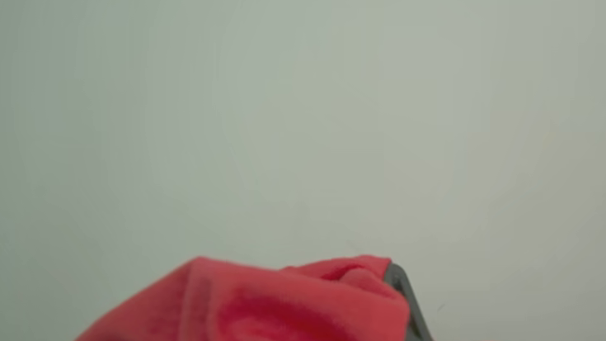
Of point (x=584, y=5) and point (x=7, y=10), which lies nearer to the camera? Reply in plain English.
Point (x=584, y=5) sits closer.
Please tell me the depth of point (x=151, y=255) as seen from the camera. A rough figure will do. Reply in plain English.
71 cm or so.
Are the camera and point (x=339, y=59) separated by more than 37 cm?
Yes
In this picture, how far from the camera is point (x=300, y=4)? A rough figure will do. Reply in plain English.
62 cm from the camera.
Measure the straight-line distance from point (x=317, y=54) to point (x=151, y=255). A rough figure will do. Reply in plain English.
Close to 42 cm.
